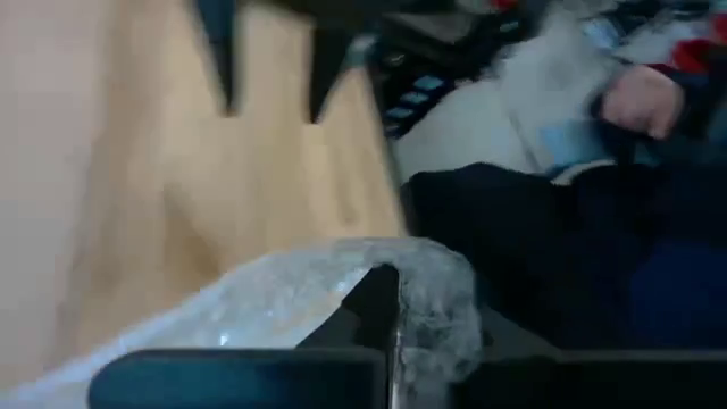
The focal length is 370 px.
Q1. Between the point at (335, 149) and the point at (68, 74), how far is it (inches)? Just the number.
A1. 10.3

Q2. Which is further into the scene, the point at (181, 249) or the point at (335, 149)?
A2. point at (335, 149)

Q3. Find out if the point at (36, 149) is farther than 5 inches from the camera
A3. yes

